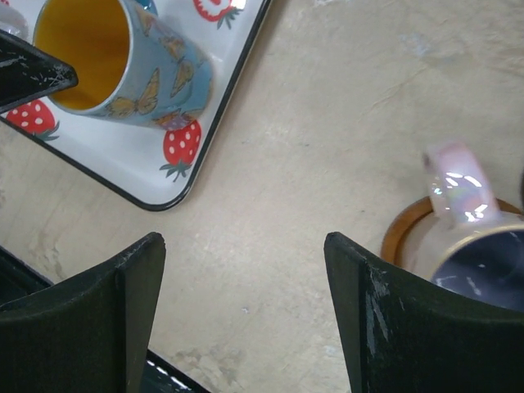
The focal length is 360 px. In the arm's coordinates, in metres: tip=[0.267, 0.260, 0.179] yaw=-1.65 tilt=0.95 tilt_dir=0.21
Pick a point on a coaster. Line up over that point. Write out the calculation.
Coaster: pixel (418, 210)
Spot straight below the gripper: (319, 219)
Offset right in the image: about 0.076 m
Offset up in the image: about 0.008 m
Image right, in the arm's axes = (cos(yaw), sin(yaw)) = (cos(-1.65), sin(-1.65)) = (-0.079, -0.997)
Image up, in the arm's axes = (-sin(yaw), cos(yaw)) = (0.997, -0.079)
Move = offset right * image right + offset up * image up = 0.076 * (-0.079, -0.997) + 0.008 * (0.997, -0.079) = (0.002, -0.076) m
Target = tip + move = (0.267, 0.260) + (0.002, -0.076) = (0.269, 0.184) m
Distance to move = sqrt(0.002^2 + (-0.076)^2) = 0.076 m
Lined up before the move (within 0.02 m)? 0.076 >= 0.02, so no
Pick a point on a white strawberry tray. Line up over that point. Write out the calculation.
White strawberry tray: pixel (133, 157)
Spot straight below the gripper: (319, 219)
Offset right in the image: about -0.182 m
Offset up in the image: about 0.060 m
Image right, in the arm's axes = (cos(yaw), sin(yaw)) = (cos(-1.65), sin(-1.65)) = (-0.079, -0.997)
Image up, in the arm's axes = (-sin(yaw), cos(yaw)) = (0.997, -0.079)
Move = offset right * image right + offset up * image up = -0.182 * (-0.079, -0.997) + 0.060 * (0.997, -0.079) = (0.074, 0.177) m
Target = tip + move = (0.267, 0.260) + (0.074, 0.177) = (0.341, 0.437) m
Distance to move = sqrt(0.074^2 + 0.177^2) = 0.192 m
Lined up before the move (within 0.02 m)? 0.192 >= 0.02, so no
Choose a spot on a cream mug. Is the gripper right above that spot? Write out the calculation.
Cream mug: pixel (508, 259)
Spot straight below the gripper: (319, 219)
Offset right in the image: about 0.131 m
Offset up in the image: about -0.025 m
Image right, in the arm's axes = (cos(yaw), sin(yaw)) = (cos(-1.65), sin(-1.65)) = (-0.079, -0.997)
Image up, in the arm's axes = (-sin(yaw), cos(yaw)) = (0.997, -0.079)
Move = offset right * image right + offset up * image up = 0.131 * (-0.079, -0.997) + (-0.025) * (0.997, -0.079) = (-0.035, -0.129) m
Target = tip + move = (0.267, 0.260) + (-0.035, -0.129) = (0.232, 0.131) m
Distance to move = sqrt((-0.035)^2 + (-0.129)^2) = 0.134 m
Lined up (within 0.02 m)? 0.134 >= 0.02, so no
